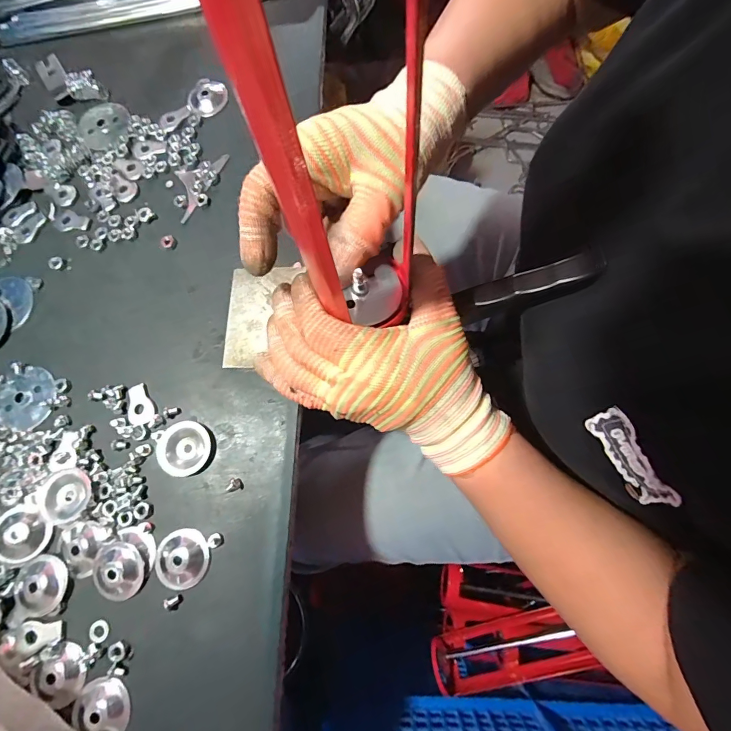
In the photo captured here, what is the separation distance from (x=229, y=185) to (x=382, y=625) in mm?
616

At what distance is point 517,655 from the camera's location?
0.426 meters

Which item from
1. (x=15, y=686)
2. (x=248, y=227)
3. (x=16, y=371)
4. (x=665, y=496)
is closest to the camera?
(x=665, y=496)

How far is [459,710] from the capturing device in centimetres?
40.7

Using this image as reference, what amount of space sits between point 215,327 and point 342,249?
12.3 cm

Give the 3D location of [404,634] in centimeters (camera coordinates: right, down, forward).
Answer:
(5.6, 38.4, 56.4)

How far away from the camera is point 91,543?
251mm

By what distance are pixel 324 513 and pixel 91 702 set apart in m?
0.184

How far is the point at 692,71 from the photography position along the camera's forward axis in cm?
15.8

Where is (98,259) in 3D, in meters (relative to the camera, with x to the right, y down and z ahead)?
(-0.207, -0.082, 0.306)

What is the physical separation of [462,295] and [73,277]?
0.957ft

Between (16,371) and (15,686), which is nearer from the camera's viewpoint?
(15,686)

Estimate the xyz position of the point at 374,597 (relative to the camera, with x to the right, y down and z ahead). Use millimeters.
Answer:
(15, 380, 648)

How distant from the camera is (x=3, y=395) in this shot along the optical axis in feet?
0.924

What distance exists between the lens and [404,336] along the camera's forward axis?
0.720 ft

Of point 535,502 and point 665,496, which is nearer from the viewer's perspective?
point 665,496

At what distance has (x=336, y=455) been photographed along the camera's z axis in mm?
377

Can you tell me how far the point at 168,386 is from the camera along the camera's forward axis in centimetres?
27.5

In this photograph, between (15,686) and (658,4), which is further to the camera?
(15,686)

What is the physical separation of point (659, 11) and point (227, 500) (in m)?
0.336

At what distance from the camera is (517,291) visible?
0.228 m

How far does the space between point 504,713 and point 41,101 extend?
0.733 metres

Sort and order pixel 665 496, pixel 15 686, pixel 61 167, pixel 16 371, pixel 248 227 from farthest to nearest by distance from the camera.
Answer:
pixel 61 167 → pixel 16 371 → pixel 15 686 → pixel 248 227 → pixel 665 496
